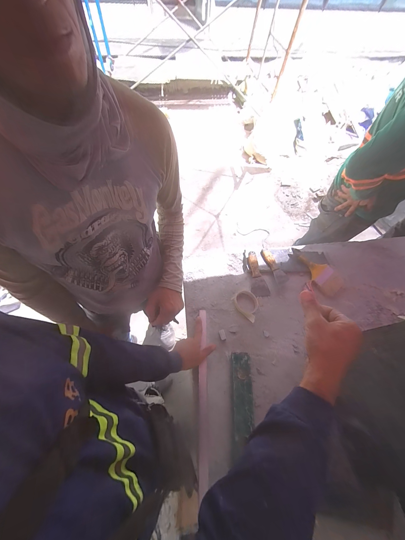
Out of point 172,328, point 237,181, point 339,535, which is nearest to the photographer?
point 339,535

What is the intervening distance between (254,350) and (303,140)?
2.579m

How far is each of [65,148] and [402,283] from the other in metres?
1.166

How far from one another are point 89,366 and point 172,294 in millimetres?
252

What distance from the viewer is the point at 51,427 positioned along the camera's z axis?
0.700ft

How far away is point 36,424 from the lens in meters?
0.201

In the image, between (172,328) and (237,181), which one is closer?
(172,328)

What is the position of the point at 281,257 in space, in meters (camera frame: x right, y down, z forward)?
(0.329, -0.053, 0.837)

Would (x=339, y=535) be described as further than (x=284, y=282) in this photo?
No

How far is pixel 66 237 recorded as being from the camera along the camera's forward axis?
1.126 feet

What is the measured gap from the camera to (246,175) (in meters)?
2.186

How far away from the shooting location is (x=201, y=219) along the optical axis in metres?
1.934

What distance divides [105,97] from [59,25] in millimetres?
119

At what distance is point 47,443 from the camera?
20.0 cm

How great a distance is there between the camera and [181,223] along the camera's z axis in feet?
2.031

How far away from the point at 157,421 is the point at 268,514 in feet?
1.083

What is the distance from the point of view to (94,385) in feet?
1.293

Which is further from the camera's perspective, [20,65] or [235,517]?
[235,517]

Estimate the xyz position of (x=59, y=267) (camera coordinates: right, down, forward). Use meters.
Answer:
(-0.291, -0.006, 0.412)

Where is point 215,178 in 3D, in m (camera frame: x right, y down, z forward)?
(0.145, -0.984, 2.155)

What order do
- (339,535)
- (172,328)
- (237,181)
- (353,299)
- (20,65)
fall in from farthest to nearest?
1. (237,181)
2. (172,328)
3. (353,299)
4. (339,535)
5. (20,65)

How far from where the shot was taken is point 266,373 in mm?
648

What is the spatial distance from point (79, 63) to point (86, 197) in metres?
0.163
